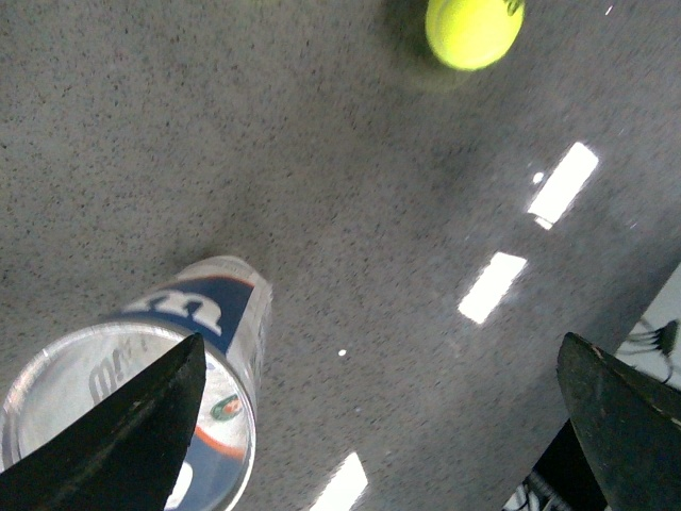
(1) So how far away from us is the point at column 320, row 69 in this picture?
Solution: About 32.0 cm from the camera.
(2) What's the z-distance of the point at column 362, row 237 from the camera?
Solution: Looks like 33.9 cm.
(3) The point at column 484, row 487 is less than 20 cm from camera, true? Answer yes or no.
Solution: No.
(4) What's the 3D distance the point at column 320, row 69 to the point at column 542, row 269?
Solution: Estimated: 24.7 cm.
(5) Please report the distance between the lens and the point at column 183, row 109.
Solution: Maybe 31.1 cm.
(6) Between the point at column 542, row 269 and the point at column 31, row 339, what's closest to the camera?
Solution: Pretty sure it's the point at column 31, row 339.
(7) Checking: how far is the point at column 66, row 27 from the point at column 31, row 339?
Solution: About 22.7 cm.
